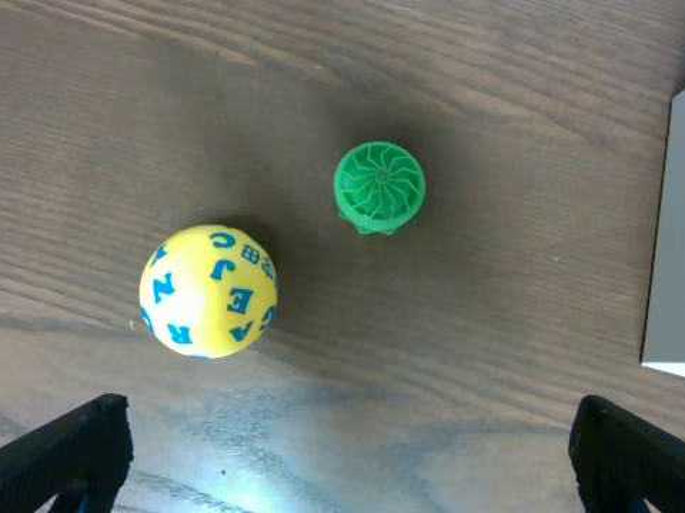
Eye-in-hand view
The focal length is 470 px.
- Could you estimate how far the spot at (407,314) is from the camera in millimeters?
- About 271 mm from the camera.
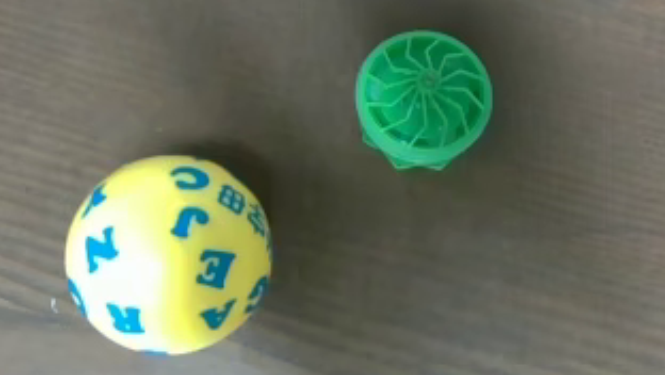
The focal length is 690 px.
- Could you estimate how far the spot at (15,126) is from the camera in millimeters?
- About 280 mm from the camera.
